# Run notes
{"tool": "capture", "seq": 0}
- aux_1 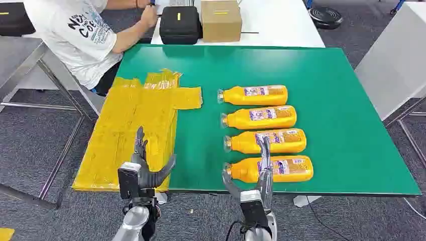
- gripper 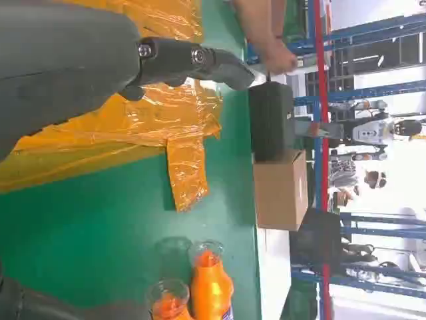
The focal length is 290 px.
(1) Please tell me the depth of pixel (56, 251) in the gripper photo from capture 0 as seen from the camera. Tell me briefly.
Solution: Looks like 27 centimetres.
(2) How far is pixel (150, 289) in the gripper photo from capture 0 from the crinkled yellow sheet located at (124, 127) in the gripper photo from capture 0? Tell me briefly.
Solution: About 23 centimetres, straight-line.
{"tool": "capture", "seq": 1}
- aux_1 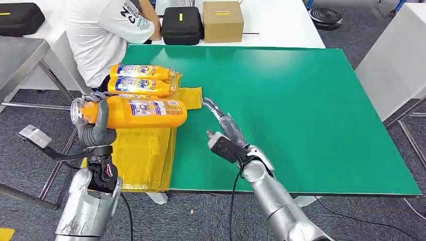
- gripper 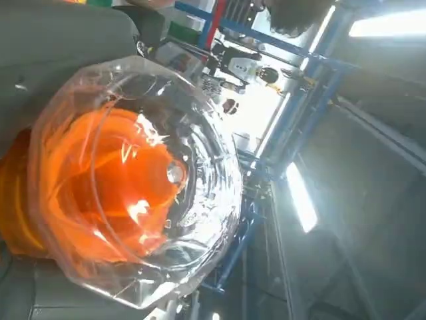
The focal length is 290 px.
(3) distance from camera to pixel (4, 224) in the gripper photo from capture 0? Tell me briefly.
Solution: 22 centimetres, roughly.
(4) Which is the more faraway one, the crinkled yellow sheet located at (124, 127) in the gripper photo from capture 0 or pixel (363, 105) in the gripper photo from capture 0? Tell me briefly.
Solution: Pixel (363, 105) in the gripper photo from capture 0, I'd say.
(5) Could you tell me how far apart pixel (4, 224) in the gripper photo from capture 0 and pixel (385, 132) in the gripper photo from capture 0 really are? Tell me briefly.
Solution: 324 centimetres or so.
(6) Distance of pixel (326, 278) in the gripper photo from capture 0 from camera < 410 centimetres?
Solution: yep
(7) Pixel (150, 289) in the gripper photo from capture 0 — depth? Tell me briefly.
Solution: Roughly 39 centimetres from the viewpoint.
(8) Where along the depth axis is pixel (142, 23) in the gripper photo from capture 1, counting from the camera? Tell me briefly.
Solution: 78 centimetres or so.
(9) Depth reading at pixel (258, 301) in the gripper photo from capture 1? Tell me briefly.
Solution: Close to 300 centimetres.
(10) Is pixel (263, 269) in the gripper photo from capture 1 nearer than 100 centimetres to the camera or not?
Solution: nope
